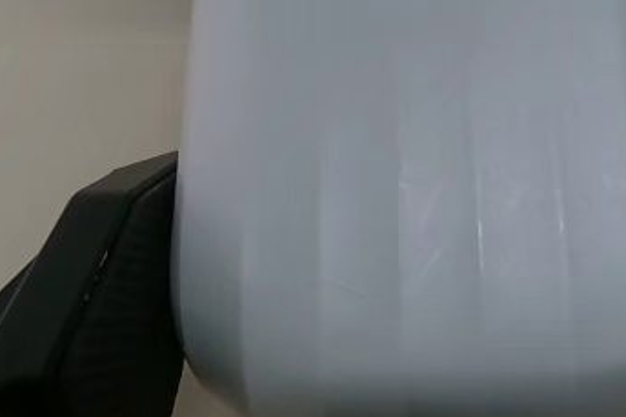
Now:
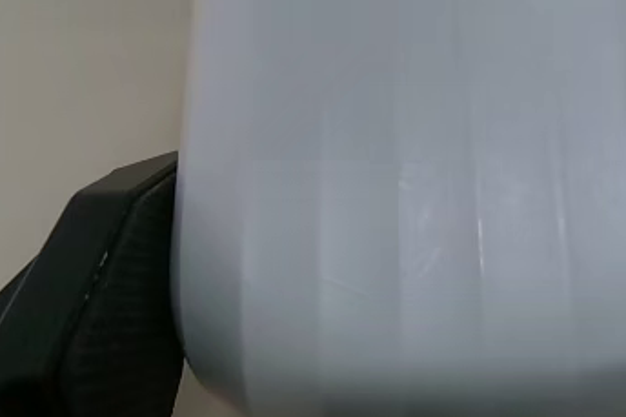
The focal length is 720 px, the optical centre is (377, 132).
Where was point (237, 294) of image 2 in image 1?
moved
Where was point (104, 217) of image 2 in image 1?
on the gripper
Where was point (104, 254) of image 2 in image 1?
on the gripper
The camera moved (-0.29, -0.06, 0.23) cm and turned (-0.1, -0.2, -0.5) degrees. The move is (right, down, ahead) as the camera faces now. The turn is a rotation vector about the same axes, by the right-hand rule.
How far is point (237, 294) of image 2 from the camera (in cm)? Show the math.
Match in image 1: it moved, so can't triangulate
Estimated depth ≈ 6.9 cm
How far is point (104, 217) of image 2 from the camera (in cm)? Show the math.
Match in image 1: it moves with the camera, so can't triangulate
Estimated depth ≈ 7.5 cm
